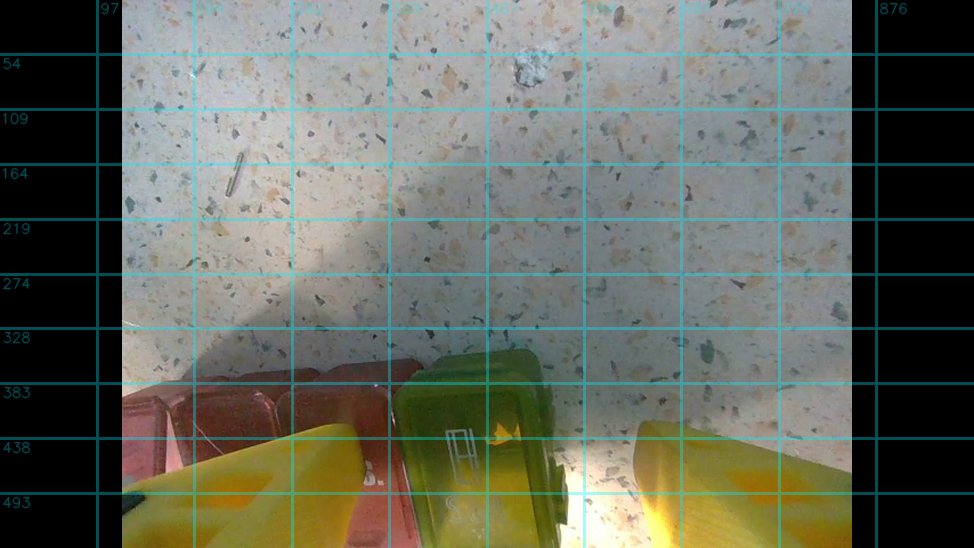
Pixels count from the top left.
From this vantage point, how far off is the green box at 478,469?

8.5 cm

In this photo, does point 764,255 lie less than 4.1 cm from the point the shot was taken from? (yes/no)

no

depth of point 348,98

10.6 cm

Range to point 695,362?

9.8 cm

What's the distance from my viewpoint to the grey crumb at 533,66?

9.6 cm

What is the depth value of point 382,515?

9.4 cm

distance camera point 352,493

9.0 cm

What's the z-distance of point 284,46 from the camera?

10.8 cm

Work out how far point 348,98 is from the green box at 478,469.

8.8 cm

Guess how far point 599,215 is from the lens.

9.8 cm

